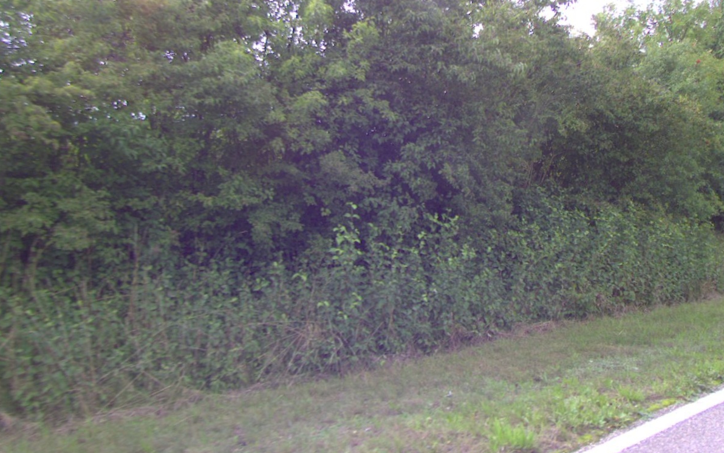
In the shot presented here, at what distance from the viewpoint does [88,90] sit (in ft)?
15.8

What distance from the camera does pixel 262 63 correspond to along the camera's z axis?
246 inches

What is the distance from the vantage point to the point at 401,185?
27.0 feet

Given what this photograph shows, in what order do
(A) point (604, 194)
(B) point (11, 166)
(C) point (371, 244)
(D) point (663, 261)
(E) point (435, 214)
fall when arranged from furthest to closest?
(A) point (604, 194), (D) point (663, 261), (E) point (435, 214), (C) point (371, 244), (B) point (11, 166)

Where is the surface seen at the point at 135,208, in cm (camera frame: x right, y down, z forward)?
(-234, -18, 615)

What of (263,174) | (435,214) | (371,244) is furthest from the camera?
(435,214)

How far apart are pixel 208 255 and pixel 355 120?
94.7 inches

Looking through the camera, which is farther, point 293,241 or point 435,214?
point 435,214

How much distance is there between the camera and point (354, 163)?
721 centimetres

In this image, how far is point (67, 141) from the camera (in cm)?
575

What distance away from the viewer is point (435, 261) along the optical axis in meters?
7.07

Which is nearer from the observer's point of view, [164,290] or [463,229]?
[164,290]

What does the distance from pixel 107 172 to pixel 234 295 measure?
76.2 inches

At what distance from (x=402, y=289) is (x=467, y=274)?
5.63 ft

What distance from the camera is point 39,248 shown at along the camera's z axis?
5506 millimetres

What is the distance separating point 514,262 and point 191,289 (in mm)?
4588

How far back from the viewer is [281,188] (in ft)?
24.8

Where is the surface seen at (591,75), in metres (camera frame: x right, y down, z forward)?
(3.34, -2.13, 8.81)

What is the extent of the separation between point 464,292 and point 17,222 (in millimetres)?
4519

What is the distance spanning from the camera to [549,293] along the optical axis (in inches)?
339

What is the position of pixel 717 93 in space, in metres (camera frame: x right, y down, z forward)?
(8.27, -2.97, 14.11)

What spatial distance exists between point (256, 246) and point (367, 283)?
1496 millimetres

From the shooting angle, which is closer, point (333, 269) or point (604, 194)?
point (333, 269)
